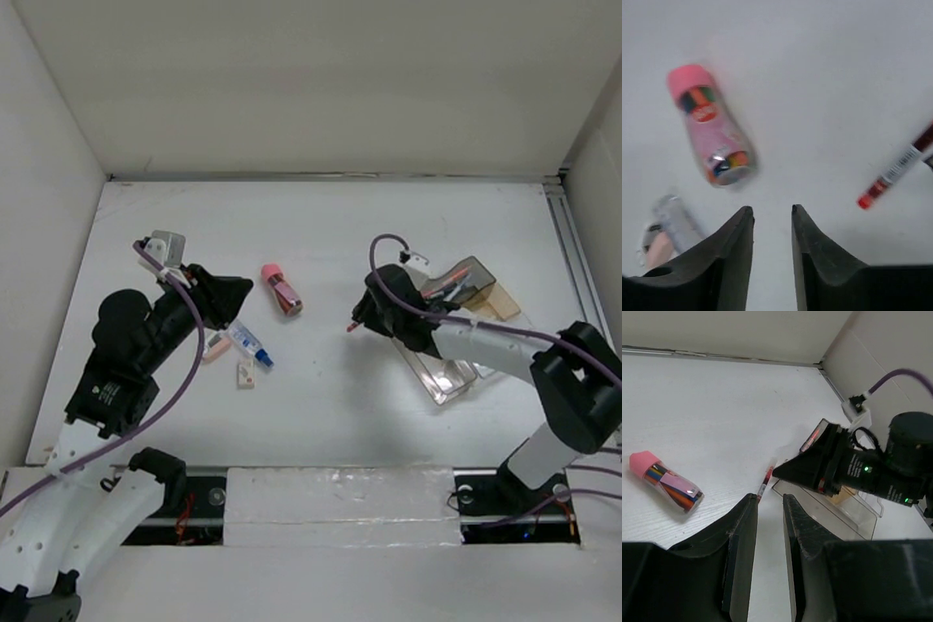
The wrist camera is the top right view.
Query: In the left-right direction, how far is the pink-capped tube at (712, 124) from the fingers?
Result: 0.058 m left
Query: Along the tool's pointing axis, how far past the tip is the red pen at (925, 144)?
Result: 0.063 m
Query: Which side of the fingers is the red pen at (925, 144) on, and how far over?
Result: 0.099 m right
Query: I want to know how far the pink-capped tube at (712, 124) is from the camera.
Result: 0.283 m
